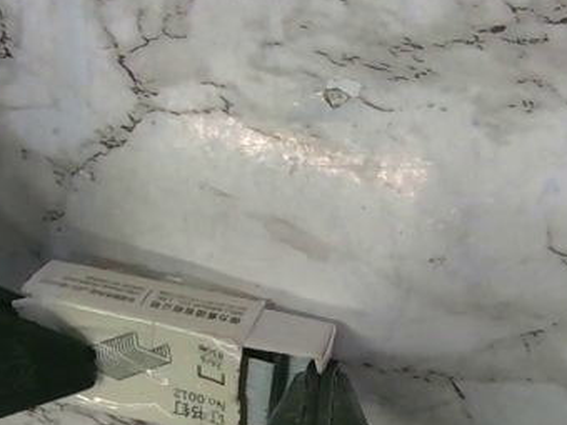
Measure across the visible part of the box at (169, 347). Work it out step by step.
Physical size ≈ 3.5 cm
Opposite edges: (157, 422), (181, 283)
Size in the image = sqrt((181 - 157)^2 + (422 - 283)^2) = 141 px
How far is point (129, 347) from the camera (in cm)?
15.0
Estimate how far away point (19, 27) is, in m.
0.143
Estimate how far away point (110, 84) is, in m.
0.142
